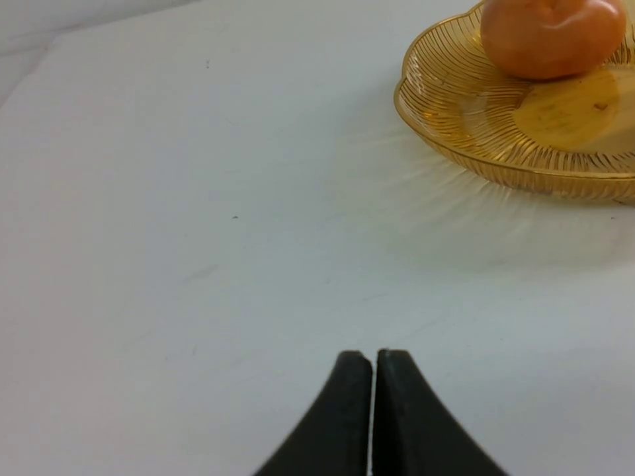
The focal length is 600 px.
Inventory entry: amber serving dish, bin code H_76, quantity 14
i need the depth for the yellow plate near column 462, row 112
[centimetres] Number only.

39.3

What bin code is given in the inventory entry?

H_76

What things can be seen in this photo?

A round orange-red fruit or vegetable and a yellow item in a ribbed amber dish, a white tabletop, and the dark fingers of a gripper are in view.

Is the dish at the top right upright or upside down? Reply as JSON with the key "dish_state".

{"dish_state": "upright"}

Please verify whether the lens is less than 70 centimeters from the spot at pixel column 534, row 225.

yes

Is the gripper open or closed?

The gripper looks closed, with its two dark fingertips almost touching.

